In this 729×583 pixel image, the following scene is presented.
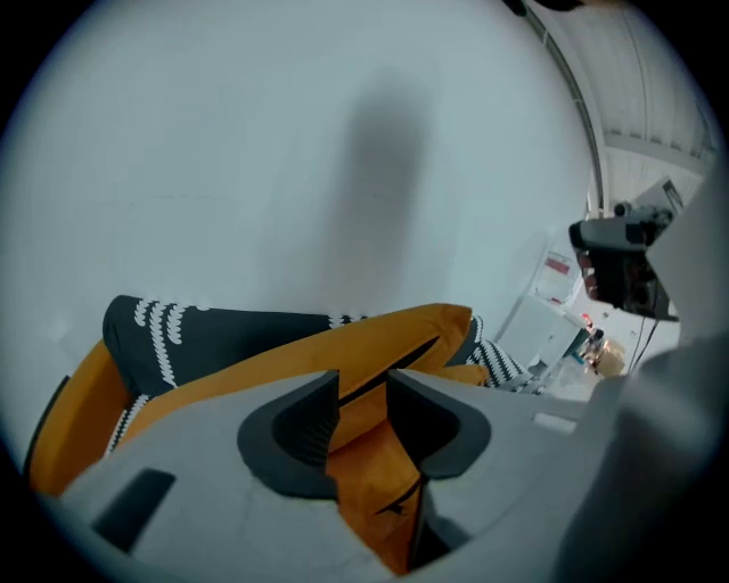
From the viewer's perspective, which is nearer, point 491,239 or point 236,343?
point 236,343

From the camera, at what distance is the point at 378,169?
1.266 feet

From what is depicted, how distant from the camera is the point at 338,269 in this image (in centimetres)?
47.7

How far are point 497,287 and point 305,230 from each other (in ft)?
3.090

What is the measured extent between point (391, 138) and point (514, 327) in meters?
1.310

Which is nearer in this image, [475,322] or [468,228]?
[468,228]

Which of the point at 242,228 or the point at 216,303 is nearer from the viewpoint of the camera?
the point at 242,228

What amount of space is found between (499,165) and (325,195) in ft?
2.179

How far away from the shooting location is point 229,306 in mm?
416

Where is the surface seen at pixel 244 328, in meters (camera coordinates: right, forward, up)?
(-0.333, 0.410, -0.111)

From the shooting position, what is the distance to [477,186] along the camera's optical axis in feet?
1.597

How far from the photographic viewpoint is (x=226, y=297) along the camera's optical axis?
1.321 feet

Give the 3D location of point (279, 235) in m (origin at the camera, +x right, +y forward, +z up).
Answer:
(-0.210, 0.387, 0.131)

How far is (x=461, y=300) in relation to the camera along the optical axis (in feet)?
2.350

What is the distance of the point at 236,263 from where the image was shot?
37.8cm

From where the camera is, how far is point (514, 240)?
2.223 ft

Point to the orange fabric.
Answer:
(375, 341)

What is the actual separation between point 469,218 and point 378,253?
14.55 inches
